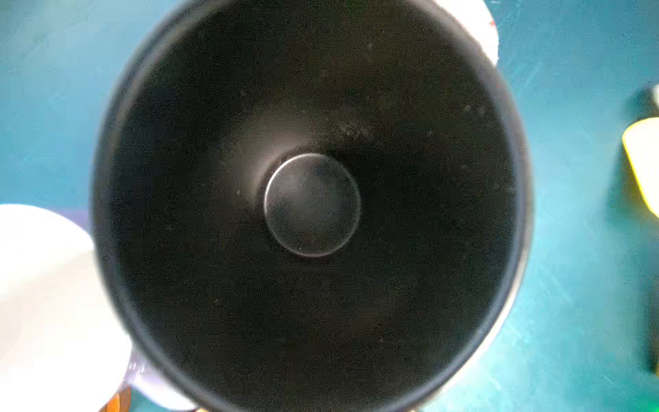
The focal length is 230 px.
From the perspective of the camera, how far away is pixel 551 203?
18.5cm

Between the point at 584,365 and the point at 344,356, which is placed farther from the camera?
the point at 584,365

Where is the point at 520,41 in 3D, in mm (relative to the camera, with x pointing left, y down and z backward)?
(-149, -124, -177)

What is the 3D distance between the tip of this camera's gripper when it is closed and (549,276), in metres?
0.206

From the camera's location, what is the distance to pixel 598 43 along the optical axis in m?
0.177

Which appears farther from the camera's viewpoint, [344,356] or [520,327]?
[520,327]

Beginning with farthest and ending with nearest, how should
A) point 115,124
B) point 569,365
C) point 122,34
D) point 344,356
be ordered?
point 569,365 → point 122,34 → point 344,356 → point 115,124

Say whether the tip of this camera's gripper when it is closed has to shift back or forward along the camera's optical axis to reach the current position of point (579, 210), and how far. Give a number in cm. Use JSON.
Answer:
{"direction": "forward", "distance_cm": 9.1}

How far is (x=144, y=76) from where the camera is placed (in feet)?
0.160

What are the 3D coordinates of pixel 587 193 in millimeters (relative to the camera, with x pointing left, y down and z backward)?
(-210, -16, -185)

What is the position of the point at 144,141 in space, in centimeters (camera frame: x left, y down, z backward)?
(4.4, -1.6, -5.5)

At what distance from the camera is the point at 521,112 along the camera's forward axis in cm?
18.0

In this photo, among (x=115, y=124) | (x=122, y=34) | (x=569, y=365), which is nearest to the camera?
(x=115, y=124)

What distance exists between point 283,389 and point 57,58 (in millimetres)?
270

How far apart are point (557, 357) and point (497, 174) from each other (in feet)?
0.778

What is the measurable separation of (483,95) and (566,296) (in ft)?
0.753

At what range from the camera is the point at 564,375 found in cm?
19.5

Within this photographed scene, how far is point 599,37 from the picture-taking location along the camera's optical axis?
177mm

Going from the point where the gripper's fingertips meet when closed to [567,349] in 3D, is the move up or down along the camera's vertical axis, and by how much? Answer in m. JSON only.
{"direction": "down", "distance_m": 0.056}

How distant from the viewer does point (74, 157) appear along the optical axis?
0.178 meters

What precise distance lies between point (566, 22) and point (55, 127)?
398mm

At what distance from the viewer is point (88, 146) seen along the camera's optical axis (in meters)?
0.178

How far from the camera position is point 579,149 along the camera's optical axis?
18.3 cm

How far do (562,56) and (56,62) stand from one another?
385 millimetres

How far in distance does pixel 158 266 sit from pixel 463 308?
3.30 inches

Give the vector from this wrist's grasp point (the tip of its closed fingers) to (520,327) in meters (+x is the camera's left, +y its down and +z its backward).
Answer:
(-0.162, 0.038, -0.096)

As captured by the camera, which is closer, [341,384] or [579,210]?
[341,384]
